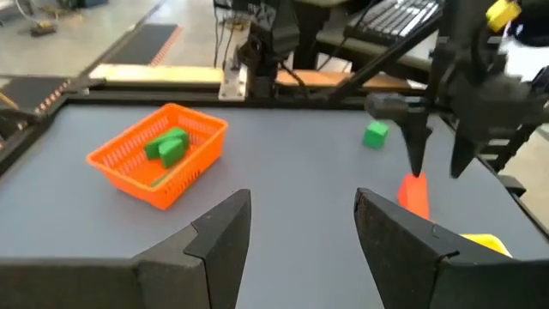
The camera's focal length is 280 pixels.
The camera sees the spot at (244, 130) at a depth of 490 millimetres.
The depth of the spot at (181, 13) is 3798 millimetres.
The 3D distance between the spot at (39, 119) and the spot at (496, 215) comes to 702 millimetres.
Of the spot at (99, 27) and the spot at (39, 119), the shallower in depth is the spot at (39, 119).
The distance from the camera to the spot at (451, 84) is 272 millimetres.
